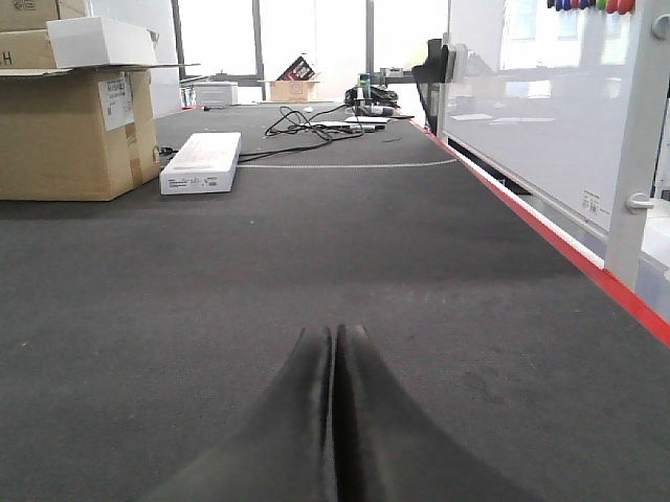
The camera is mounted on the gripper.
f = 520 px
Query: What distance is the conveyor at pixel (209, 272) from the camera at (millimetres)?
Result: roughly 671 millimetres
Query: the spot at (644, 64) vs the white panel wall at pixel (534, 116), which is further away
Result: the white panel wall at pixel (534, 116)
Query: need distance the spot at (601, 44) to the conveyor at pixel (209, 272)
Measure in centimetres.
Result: roughly 60.1 centimetres
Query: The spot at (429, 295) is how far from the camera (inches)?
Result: roughly 23.3 inches
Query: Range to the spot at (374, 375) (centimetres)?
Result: roughly 9.4 centimetres
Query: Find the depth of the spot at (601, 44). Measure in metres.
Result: roughly 0.699 metres
